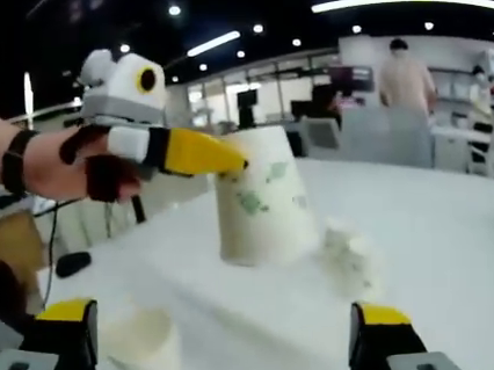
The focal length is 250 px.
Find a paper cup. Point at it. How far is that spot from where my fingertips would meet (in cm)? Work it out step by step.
Where the fingertips would meet: at (241, 297), depth: about 12.8 cm
Paper cup: at (267, 220), depth: about 14.7 cm
Forward = object depth - fingertip depth = 14.7 - 12.8 = 1.9 cm
Right of the fingertips: about 1.7 cm
Down from the fingertips: about -4.1 cm
Straight-line distance = sqrt(forward^2 + right^2 + down^2) = sqrt(1.9^2 + 1.7^2 + (-4.1)^2) = 4.8 cm
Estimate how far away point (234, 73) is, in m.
5.30
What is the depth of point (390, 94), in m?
1.71
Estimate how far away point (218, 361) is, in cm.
24.4
